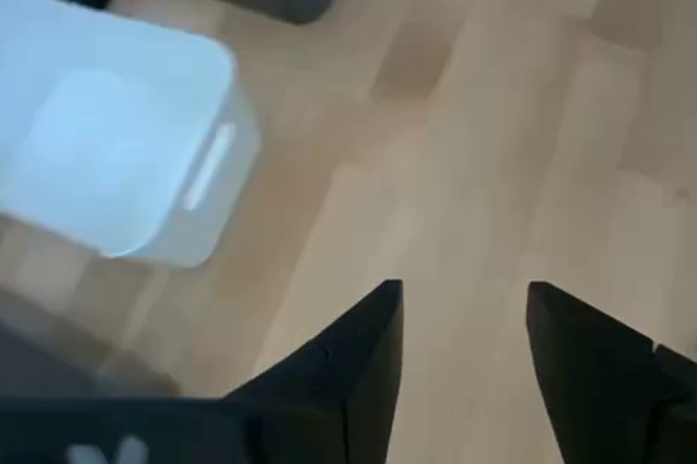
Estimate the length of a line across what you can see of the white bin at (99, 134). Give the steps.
Real span ≈ 13.5 cm
Edges: (57, 232), (115, 16)
Span in the image = √((115 − 57)² + (232 − 16)²) = 224 px
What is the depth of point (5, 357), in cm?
31.0
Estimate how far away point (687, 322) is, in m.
0.298
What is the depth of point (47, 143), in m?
0.351
